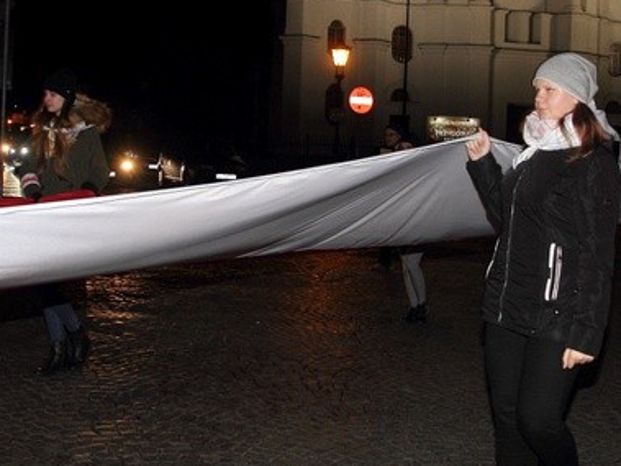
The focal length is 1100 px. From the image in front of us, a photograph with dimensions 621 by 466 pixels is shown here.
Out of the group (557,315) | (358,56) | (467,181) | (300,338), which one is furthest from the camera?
(358,56)

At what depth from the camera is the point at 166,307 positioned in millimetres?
11199

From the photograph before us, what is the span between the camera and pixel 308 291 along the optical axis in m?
12.6

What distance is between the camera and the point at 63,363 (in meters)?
8.09

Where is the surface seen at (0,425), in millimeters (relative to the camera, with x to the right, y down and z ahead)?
(-1835, 1138, 6626)

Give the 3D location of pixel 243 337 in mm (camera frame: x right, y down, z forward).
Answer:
(-584, 904, 9655)

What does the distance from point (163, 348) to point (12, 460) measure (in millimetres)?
3147

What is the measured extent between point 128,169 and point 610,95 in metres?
32.7

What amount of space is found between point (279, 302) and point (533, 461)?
7034 mm

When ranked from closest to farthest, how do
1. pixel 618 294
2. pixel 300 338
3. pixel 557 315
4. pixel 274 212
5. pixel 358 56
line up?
pixel 557 315
pixel 274 212
pixel 300 338
pixel 618 294
pixel 358 56

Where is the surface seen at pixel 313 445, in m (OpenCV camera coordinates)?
(0.02, 1.22, 6.38)

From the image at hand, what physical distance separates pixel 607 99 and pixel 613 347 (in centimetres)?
5099

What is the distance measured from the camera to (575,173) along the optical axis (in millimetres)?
4526

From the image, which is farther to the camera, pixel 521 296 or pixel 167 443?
pixel 167 443

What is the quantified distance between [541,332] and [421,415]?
2.74 m

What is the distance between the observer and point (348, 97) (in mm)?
53476

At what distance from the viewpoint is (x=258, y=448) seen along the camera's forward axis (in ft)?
20.6

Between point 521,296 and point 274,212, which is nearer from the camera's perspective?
point 521,296

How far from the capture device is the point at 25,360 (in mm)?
8455

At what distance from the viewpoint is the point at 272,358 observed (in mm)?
8761

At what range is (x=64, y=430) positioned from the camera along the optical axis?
6.56 metres

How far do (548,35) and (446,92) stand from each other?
6.56 metres

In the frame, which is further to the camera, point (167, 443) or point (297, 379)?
point (297, 379)
